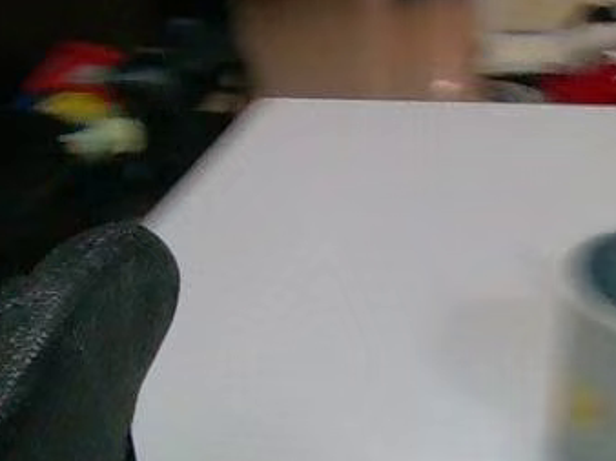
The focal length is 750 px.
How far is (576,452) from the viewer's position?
30.1 centimetres

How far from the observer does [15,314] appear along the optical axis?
71 mm

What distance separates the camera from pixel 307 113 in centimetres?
74.3

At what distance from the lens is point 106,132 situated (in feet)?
3.591

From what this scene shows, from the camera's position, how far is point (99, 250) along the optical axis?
8.6 centimetres

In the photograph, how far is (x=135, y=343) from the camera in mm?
87

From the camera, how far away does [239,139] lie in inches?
27.10

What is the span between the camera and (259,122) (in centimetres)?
72.1

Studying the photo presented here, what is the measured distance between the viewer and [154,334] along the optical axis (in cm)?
9.4
